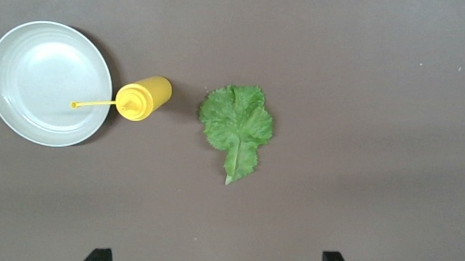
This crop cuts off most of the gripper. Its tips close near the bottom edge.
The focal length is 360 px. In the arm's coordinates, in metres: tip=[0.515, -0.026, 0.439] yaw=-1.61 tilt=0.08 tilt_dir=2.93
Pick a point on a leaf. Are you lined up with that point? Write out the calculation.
Leaf: at (236, 121)
Spot straight below the gripper: (237, 117)
Error right in the image ≈ -0.002 m
Error up in the image ≈ -0.007 m
Image right, in the arm's axes = (cos(yaw), sin(yaw)) = (cos(-1.61), sin(-1.61)) = (-0.039, -0.999)
Image up, in the arm's axes = (-sin(yaw), cos(yaw)) = (0.999, -0.039)
Move = error right × image right + error up × image up = -0.002 × (-0.039, -0.999) + (-0.007) × (0.999, -0.039) = (-0.007, 0.002) m
New position = tip + move = (0.515, -0.026) + (-0.007, 0.002) = (0.508, -0.024) m
Distance to move = √((-0.007)² + 0.002²) = 0.007 m
Lined up (within 0.02 m)? 0.007 < 0.02, so yes
